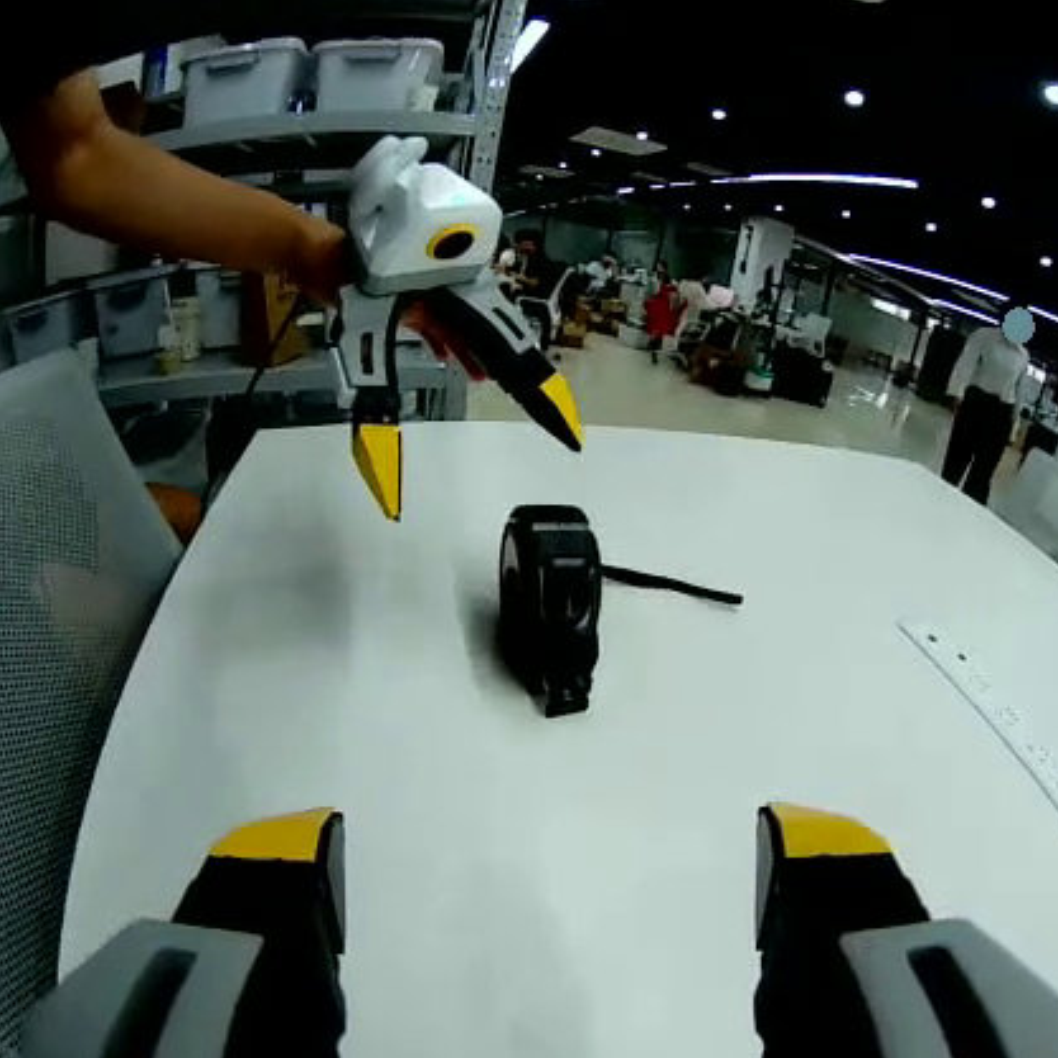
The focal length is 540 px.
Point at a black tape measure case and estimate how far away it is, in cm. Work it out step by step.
Location: (549, 544)
Opposite edges: (546, 714), (552, 506)
Apparent span = sqrt((552 - 546)^2 + (714 - 506)^2) = 208 px
True span ≈ 11.3 cm
Depth = focal length * true span / apparent span = 540 * 11.3 / 208 = 29.3 cm
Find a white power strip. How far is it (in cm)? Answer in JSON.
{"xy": [955, 663], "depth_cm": 36.0}
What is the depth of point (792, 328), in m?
4.794
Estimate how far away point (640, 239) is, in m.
5.377
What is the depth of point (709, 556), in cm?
44.8
